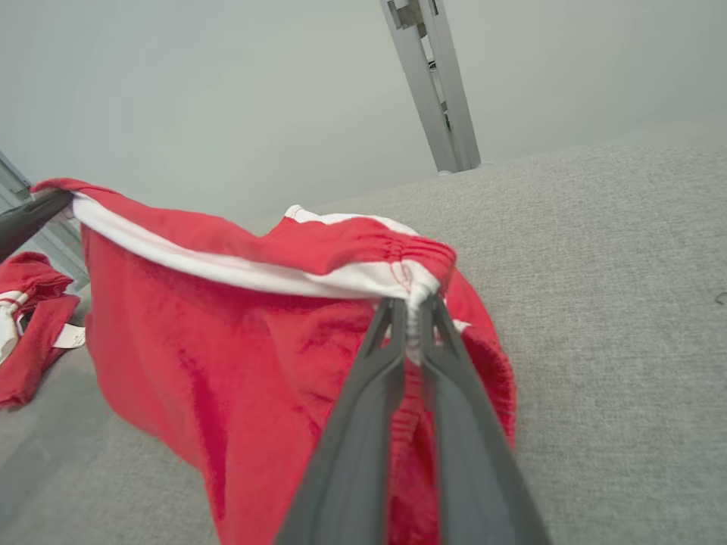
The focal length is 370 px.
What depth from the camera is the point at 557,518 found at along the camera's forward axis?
0.112 metres

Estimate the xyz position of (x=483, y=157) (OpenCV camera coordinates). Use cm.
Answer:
(19.8, -18.9, 60.1)

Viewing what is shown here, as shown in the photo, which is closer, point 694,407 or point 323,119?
point 694,407

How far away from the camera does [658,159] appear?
0.226 metres

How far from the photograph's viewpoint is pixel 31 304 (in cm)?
39.6

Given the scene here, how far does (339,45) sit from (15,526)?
61.9 cm

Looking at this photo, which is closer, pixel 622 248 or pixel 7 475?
pixel 622 248

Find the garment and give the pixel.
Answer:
(219,356)

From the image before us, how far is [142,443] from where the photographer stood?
0.740 ft

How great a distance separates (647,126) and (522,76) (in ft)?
0.634

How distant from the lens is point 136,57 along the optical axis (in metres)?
0.680

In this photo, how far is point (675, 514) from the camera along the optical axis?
99 millimetres

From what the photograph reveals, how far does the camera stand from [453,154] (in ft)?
2.022

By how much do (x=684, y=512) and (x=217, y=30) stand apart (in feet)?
2.478

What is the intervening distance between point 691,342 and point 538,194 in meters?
0.144

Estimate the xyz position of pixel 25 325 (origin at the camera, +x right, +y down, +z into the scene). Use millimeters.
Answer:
(-325, 51, 380)

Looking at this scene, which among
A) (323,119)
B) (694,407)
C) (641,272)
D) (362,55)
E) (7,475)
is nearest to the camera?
(694,407)

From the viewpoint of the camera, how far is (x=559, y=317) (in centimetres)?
16.3
